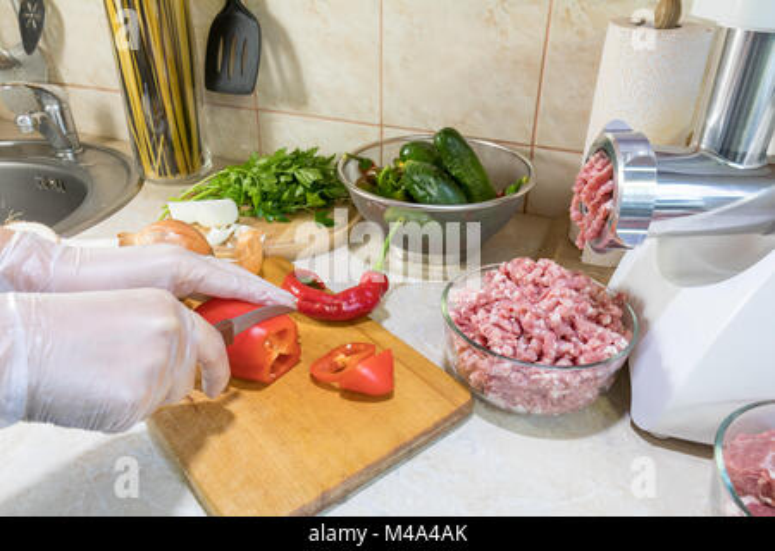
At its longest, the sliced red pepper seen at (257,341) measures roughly 101 millimeters.
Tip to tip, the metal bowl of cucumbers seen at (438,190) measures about 208 millimeters.
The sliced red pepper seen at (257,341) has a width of 70 millimeters.
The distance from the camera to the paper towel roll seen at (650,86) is 771 millimeters.
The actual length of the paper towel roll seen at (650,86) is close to 265 millimeters.
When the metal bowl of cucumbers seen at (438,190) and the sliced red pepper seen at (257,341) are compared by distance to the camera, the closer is the sliced red pepper.
